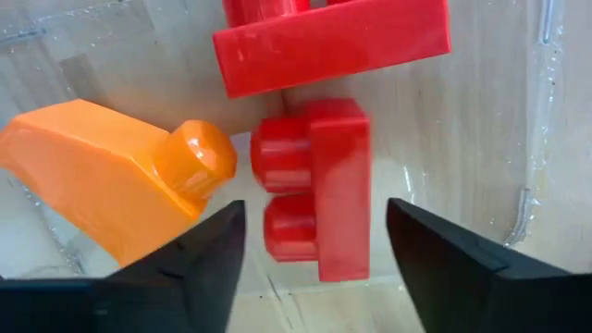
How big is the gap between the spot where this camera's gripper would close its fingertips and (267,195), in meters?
0.039

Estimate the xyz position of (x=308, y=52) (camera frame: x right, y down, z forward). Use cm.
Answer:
(0.3, -3.0, 8.1)

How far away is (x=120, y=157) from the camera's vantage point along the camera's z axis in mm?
98

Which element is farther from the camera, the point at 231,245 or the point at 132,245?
the point at 132,245

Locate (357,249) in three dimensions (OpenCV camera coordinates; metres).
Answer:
(0.023, 0.031, 0.111)

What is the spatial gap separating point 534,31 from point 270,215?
12.0 cm

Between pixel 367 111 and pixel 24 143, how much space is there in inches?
4.78

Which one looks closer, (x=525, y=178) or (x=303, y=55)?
(x=303, y=55)

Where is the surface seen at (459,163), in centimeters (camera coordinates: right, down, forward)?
(7.2, -0.1, 13.3)

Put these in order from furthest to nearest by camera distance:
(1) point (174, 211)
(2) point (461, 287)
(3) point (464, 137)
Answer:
(3) point (464, 137) → (1) point (174, 211) → (2) point (461, 287)

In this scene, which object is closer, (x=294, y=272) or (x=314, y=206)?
(x=314, y=206)

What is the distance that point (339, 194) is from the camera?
102 mm

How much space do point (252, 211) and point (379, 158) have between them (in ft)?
0.208

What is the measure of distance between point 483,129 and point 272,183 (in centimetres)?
9.2

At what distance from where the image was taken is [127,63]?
0.390ft

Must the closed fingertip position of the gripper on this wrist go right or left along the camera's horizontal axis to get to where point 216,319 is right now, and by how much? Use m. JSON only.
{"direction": "left", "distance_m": 0.031}

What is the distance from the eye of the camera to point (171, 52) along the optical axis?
117mm

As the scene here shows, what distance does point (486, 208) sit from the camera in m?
0.141

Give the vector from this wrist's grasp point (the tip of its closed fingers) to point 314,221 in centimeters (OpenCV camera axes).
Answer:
(-0.4, 0.2, 0.0)

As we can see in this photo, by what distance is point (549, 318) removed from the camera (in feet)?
0.156

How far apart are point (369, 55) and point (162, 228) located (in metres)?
0.089

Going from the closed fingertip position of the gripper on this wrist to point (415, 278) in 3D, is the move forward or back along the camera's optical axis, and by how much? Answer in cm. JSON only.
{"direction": "back", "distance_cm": 2.2}

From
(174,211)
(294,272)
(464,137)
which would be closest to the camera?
(174,211)

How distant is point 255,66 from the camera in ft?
0.270

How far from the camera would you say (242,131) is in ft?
0.420

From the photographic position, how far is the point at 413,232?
0.289 feet

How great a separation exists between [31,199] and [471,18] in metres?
0.206
